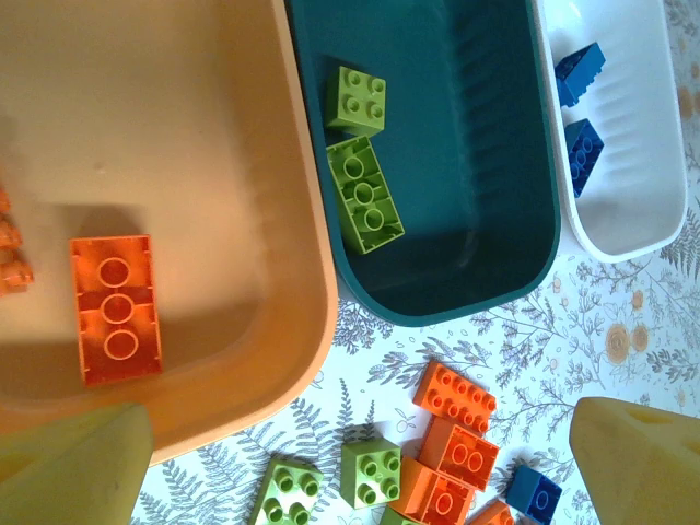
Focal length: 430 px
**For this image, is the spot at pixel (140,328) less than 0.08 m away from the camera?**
no

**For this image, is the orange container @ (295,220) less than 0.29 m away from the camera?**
yes

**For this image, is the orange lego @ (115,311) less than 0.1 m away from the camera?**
no

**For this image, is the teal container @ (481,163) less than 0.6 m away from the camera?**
yes

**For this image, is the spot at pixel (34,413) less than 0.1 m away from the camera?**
no

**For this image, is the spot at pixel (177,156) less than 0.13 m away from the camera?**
no

